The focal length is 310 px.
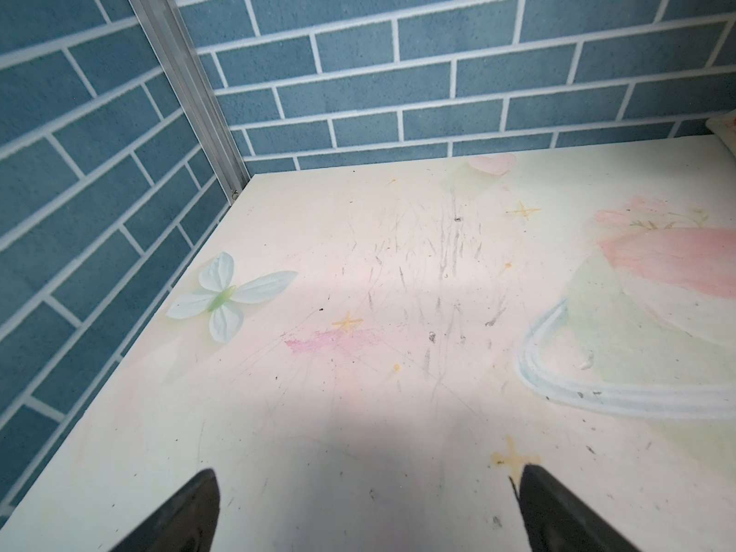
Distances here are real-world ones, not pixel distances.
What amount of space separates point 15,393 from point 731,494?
44.4cm

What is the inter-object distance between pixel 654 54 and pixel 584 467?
395 millimetres

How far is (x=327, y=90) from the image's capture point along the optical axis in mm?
387

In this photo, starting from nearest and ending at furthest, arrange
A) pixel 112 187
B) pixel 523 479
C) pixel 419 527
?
pixel 523 479 < pixel 419 527 < pixel 112 187

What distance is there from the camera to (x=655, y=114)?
35.9 cm

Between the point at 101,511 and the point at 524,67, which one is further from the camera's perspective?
the point at 524,67

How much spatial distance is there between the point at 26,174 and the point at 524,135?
1.622ft

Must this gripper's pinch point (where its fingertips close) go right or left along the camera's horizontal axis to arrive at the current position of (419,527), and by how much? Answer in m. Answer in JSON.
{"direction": "right", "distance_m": 0.025}

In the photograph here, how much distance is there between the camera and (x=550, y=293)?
0.219 m

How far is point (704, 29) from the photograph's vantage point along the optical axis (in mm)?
310

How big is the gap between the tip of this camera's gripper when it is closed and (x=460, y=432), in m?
0.093

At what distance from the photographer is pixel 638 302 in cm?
20.3

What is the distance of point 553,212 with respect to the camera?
0.921 feet

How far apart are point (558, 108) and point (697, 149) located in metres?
0.138

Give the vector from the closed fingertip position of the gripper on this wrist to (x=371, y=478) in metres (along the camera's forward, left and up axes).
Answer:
(0.065, -0.002, -0.043)

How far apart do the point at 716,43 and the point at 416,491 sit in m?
0.477

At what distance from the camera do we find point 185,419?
0.656 ft

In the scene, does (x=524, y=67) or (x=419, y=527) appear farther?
(x=524, y=67)

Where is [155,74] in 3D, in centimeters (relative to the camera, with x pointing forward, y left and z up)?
(38.5, 25.4, 22.4)

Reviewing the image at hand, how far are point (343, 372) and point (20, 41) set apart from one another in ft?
1.170

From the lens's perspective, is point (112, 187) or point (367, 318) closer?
point (367, 318)

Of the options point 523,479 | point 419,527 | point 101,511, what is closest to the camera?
point 523,479

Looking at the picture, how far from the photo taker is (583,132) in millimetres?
379

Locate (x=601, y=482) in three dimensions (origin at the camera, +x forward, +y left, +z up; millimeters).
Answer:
(139, -110, -90)

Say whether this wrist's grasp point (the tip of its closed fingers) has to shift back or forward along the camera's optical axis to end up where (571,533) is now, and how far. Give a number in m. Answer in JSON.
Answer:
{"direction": "back", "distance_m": 0.026}

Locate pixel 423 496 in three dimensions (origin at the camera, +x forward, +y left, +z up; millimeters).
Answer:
(147, -27, -102)

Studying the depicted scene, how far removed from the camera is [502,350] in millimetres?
195
